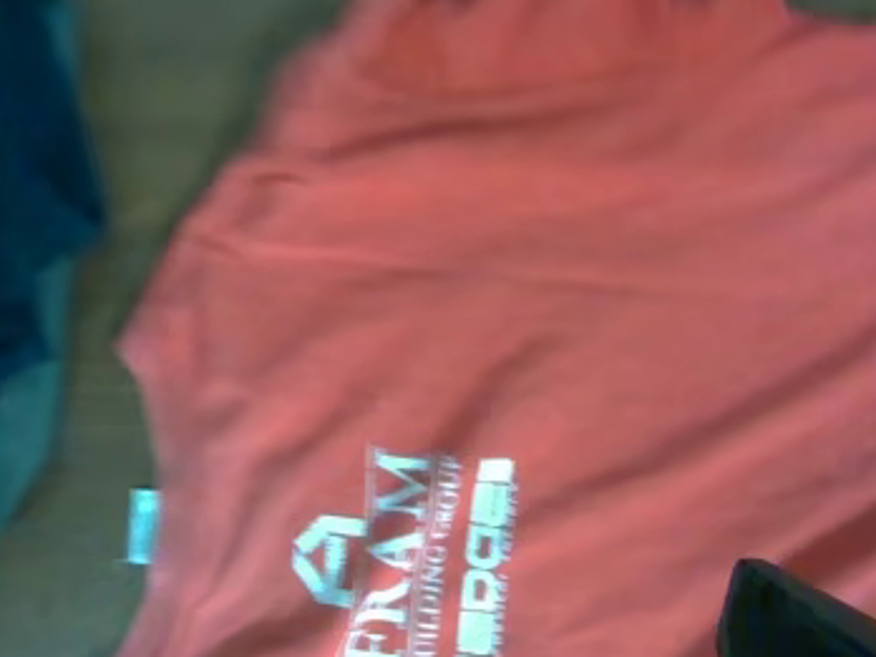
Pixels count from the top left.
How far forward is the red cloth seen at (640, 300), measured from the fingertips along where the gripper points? 25 centimeters
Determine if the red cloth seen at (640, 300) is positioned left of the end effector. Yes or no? no
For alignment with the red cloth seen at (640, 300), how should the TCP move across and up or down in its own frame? right 13 centimeters; down 8 centimeters
